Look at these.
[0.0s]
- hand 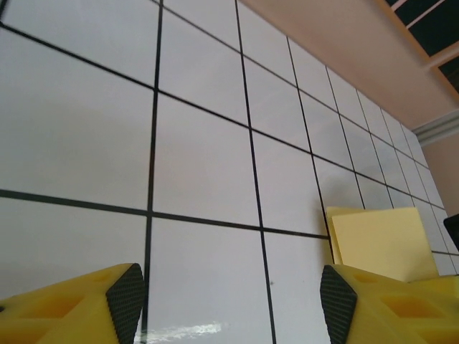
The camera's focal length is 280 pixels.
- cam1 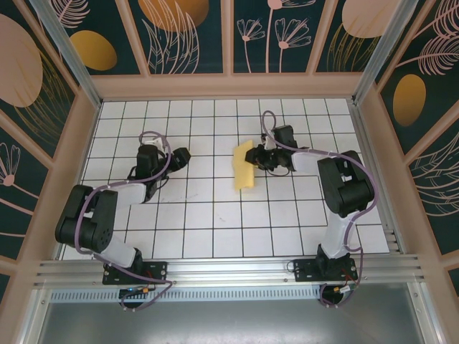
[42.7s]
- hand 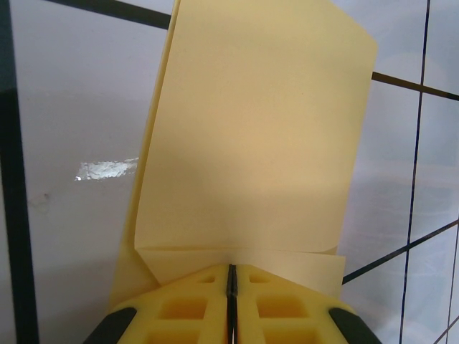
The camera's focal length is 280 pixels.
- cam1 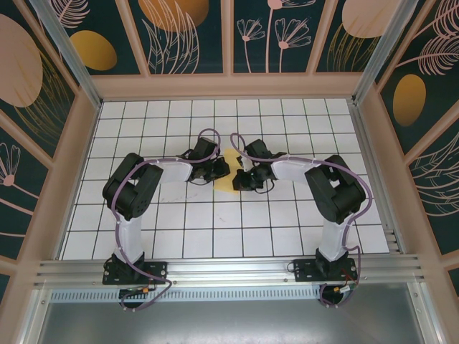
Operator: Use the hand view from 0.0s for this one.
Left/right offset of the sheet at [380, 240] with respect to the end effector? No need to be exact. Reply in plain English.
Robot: Roughly 14 cm right for the sheet at [380, 240].
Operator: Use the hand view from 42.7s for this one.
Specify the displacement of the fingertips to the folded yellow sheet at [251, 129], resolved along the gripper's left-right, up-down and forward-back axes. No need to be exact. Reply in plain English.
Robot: 1 cm right, 4 cm up and 2 cm forward to reach the folded yellow sheet at [251, 129].
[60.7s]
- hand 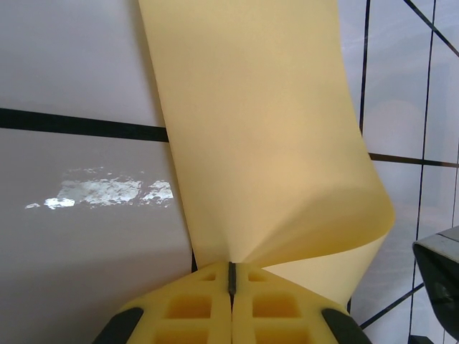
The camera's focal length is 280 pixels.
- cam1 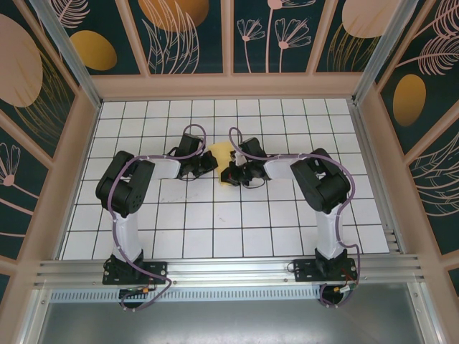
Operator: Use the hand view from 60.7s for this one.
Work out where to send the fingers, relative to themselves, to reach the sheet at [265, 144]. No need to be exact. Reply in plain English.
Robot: Looks like 1 cm right, 4 cm up and 3 cm forward.
